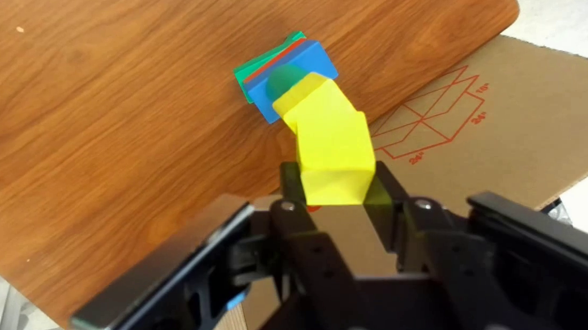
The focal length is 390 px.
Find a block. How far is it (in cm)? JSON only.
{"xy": [337, 159], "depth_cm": 16.4}
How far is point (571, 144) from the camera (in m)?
0.294
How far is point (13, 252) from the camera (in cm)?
40.0
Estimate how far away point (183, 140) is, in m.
0.391
